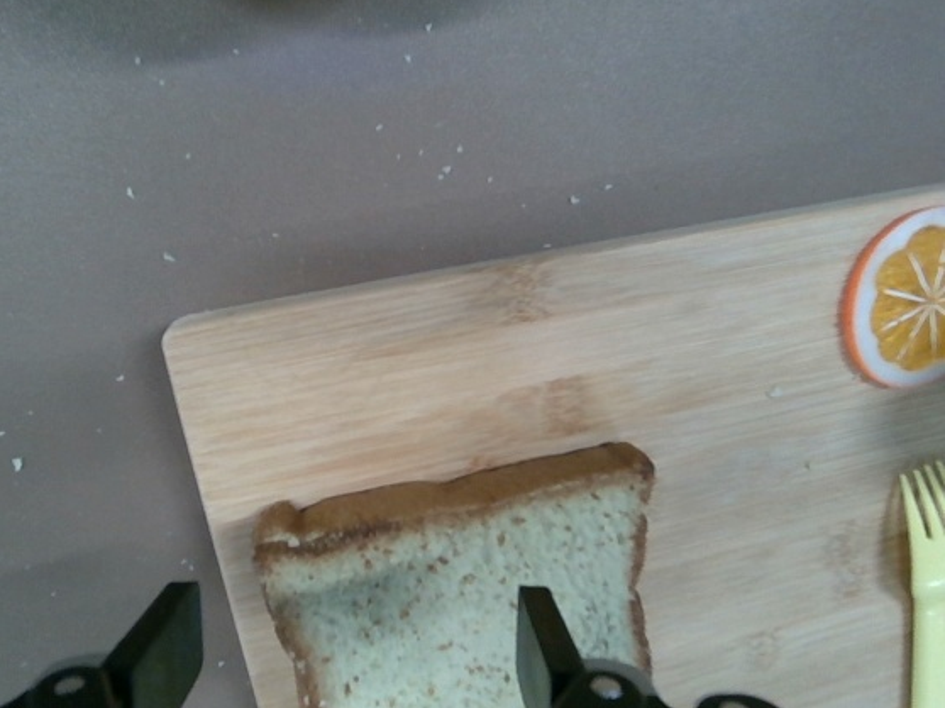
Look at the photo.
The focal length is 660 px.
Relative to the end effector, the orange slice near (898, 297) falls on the right.
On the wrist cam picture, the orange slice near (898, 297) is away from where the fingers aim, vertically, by 7.8 cm up.
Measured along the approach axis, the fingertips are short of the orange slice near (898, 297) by 5.0 cm.
